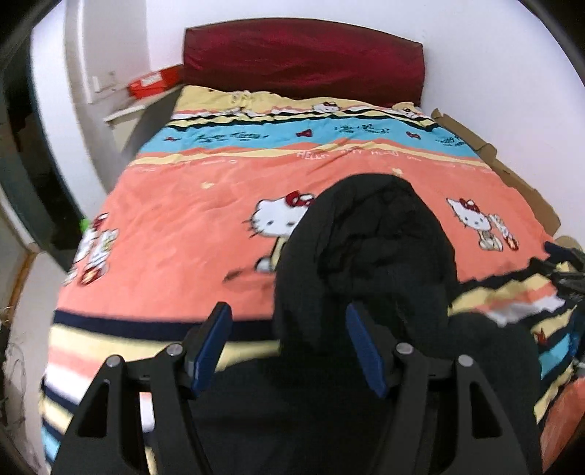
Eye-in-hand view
> Could you tell me how far apart the red box at pixel (152, 82) and the large black hooded garment at pixel (369, 249) really are? In centimeters, please.
Just about 124.2 centimeters.
> Compared with the red box at pixel (152, 82), is the large black hooded garment at pixel (369, 249) closer to the camera?
yes
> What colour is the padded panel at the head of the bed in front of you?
Dark red
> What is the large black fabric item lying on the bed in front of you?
A black garment
> What's the distance to the dark red headboard cushion at pixel (304, 62) from the camera position? In centimeters, please.
About 89.6 centimeters.
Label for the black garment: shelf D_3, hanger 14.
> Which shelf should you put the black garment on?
Shelf D_3
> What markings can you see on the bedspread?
It has coloured stripes and white cartoon cat characters with red bows.
